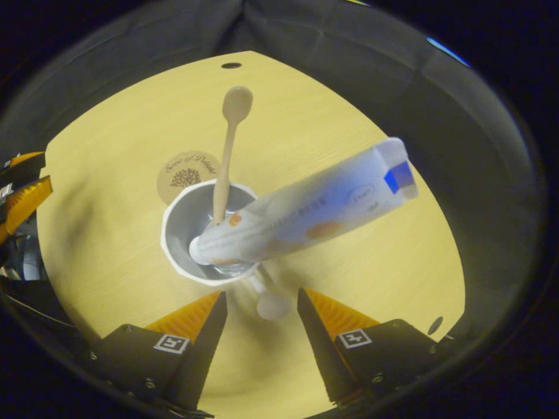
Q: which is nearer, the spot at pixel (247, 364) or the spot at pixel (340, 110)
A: The spot at pixel (247, 364)
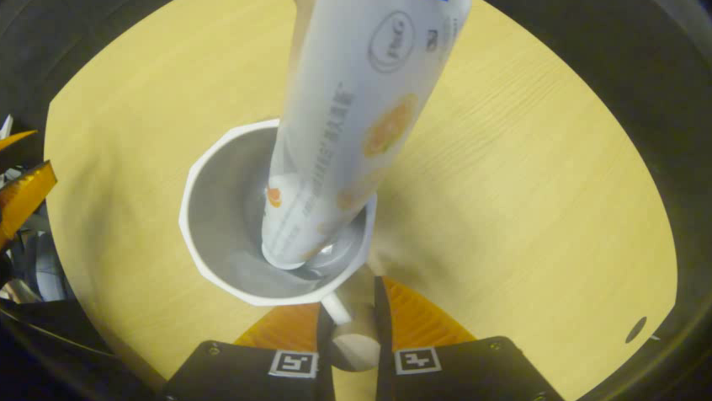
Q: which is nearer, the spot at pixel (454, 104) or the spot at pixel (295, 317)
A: The spot at pixel (295, 317)
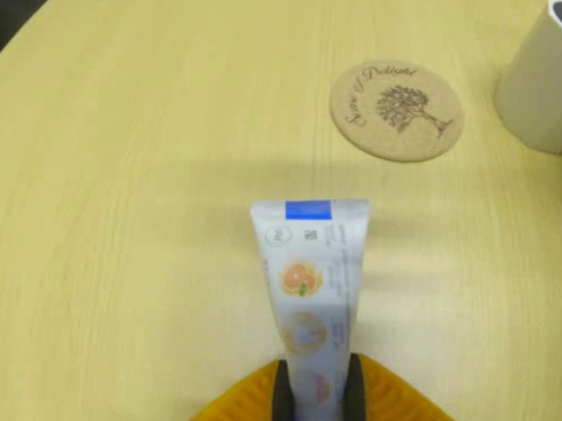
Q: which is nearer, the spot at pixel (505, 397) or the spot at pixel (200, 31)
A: The spot at pixel (505, 397)
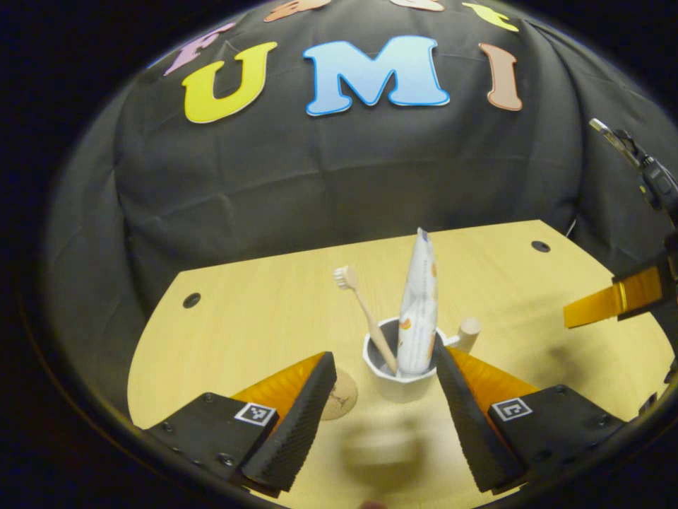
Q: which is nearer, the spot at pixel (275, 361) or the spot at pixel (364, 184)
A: The spot at pixel (275, 361)
